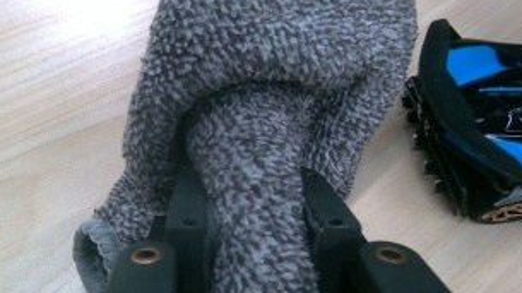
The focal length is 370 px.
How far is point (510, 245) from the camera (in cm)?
13.1
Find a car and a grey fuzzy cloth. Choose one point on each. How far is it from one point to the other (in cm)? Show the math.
Car: pixel (488, 98), depth ≈ 12.5 cm
Grey fuzzy cloth: pixel (281, 43), depth ≈ 8.0 cm
Difference across the image ≈ 7.9 cm
Depth difference = 12.5 - 8.0 = 4.5 cm
Distance = √(difference across the image² + depth difference²) = √(7.9² + 4.5²) = 9.1 cm
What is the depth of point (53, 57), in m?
0.154
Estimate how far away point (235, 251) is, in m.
0.073
